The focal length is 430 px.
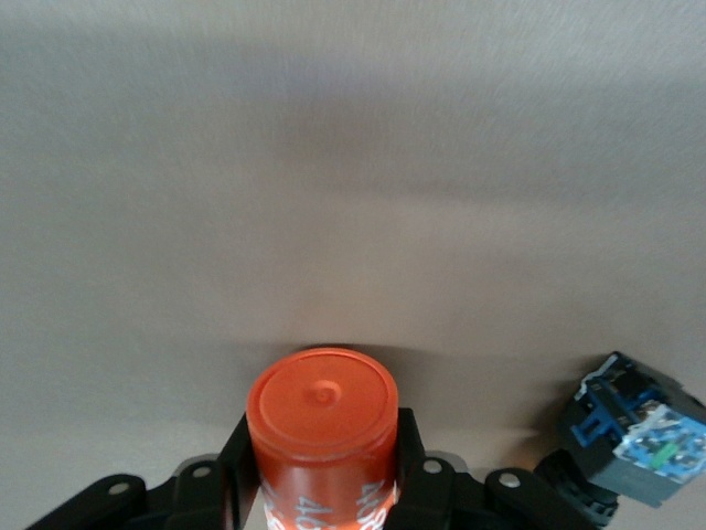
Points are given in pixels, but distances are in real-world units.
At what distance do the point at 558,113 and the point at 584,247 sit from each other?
4.4 cm

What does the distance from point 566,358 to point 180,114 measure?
0.15 meters

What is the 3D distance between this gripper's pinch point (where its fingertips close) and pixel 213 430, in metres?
0.05

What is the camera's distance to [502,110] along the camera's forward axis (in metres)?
0.12

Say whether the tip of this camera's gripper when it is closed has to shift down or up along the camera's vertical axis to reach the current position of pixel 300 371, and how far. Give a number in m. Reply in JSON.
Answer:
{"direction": "up", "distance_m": 0.031}

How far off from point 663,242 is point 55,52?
181 millimetres

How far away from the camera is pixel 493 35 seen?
10.6 centimetres

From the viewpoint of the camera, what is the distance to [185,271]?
13.6cm

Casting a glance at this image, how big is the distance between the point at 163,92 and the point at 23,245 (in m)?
0.07

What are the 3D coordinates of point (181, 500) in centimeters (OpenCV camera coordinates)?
(-4.1, 5.5, 10.0)

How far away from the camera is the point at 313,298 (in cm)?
14.1

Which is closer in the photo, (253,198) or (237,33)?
(237,33)

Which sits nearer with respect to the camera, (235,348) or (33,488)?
(235,348)

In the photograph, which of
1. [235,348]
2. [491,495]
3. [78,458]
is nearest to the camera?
[491,495]

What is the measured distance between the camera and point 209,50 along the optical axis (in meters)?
0.11

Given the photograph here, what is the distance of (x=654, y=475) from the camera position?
0.476ft

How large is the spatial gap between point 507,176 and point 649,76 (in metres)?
0.04

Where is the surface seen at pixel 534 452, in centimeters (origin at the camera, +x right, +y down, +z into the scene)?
(7.5, 7.7, 18.0)

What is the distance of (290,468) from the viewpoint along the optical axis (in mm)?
110

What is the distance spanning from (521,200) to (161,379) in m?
0.14

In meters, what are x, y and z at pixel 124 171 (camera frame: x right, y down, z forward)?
(-0.066, -0.028, 0.120)

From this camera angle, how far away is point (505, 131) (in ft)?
0.39

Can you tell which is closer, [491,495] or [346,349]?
[491,495]

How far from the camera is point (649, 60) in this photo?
0.11 meters

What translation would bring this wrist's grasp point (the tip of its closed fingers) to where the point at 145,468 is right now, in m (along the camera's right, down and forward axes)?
(-0.079, 0.021, 0.014)

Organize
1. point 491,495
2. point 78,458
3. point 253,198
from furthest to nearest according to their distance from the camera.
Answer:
point 78,458 > point 253,198 > point 491,495

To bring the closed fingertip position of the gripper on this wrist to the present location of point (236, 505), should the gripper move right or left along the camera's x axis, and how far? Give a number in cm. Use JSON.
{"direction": "left", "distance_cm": 2.4}
